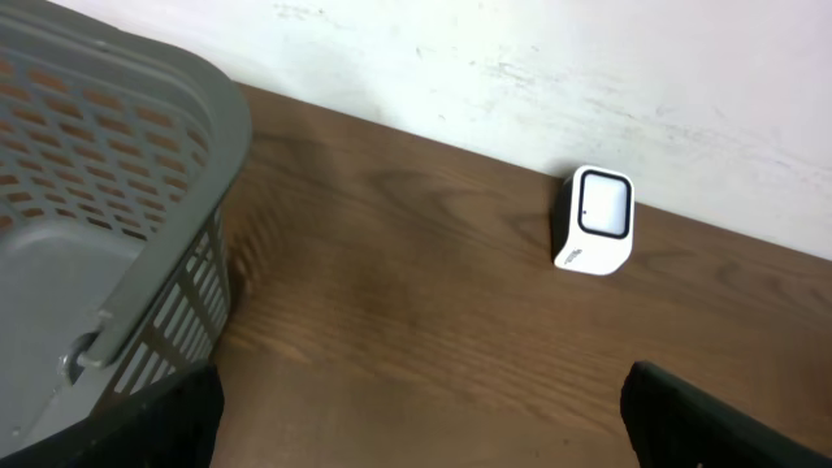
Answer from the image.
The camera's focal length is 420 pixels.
Question: How far does the hand need to go straight ahead to be even with the grey plastic basket at x=125, y=122, in cm?
Answer: 24.6 centimetres

Question: Is the grey plastic basket at x=125, y=122 to the gripper's left or to its right?
Answer: Left

Question: How far above or below the gripper's pointing line is the grey plastic basket at x=125, y=122 in the wrist camera image, in cm?
Answer: Up 1.0 centimetres

